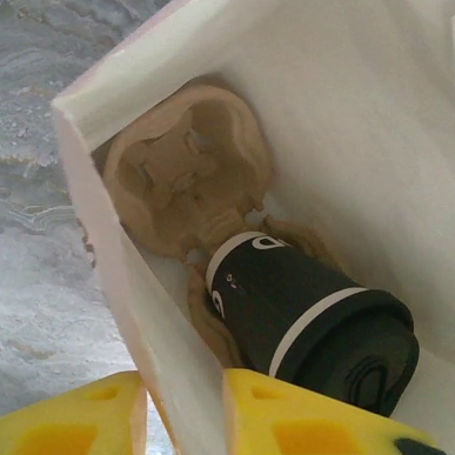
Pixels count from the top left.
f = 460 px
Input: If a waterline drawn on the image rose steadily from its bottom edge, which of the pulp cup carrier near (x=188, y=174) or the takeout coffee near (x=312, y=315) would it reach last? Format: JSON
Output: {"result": "the pulp cup carrier"}
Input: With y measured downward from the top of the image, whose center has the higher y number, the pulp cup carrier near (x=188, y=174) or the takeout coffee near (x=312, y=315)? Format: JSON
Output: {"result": "the takeout coffee"}
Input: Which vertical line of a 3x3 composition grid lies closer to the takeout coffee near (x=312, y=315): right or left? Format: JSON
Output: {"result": "right"}
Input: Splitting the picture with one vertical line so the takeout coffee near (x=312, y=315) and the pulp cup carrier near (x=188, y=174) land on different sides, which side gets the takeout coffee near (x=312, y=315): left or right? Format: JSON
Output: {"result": "right"}
